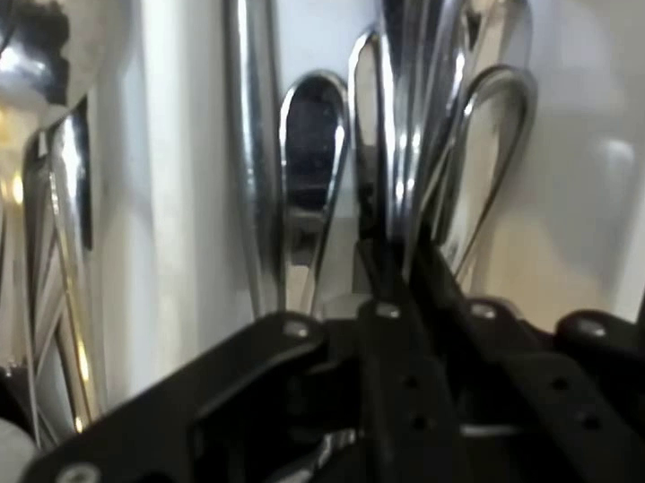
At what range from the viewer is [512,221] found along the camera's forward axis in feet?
0.58

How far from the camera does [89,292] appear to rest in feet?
0.57

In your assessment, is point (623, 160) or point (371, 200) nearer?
point (623, 160)

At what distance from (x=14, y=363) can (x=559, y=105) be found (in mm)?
154

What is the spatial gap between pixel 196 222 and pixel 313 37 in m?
0.05

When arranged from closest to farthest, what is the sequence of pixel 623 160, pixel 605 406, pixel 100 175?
pixel 605 406
pixel 623 160
pixel 100 175

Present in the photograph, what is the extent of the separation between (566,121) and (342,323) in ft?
0.23

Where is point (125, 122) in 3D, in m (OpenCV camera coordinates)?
(-0.048, -0.029, 0.157)

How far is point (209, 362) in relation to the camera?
4.32 inches

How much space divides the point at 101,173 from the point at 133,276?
3.0 centimetres

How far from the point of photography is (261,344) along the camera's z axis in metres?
0.12

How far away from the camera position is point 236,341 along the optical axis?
0.381 ft

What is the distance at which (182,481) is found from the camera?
0.09 m

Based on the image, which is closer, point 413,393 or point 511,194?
point 413,393

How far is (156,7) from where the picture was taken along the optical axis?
116 mm

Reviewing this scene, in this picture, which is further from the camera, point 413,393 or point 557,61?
point 557,61

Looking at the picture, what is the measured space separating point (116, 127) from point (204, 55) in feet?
0.11

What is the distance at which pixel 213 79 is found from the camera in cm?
14.5

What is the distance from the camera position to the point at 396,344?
115 millimetres

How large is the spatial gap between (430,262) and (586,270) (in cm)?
3.5

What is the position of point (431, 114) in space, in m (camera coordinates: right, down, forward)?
(0.026, -0.031, 0.160)

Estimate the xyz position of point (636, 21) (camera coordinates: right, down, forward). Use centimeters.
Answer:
(6.2, -4.4, 13.2)

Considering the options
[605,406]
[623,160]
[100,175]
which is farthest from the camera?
[100,175]
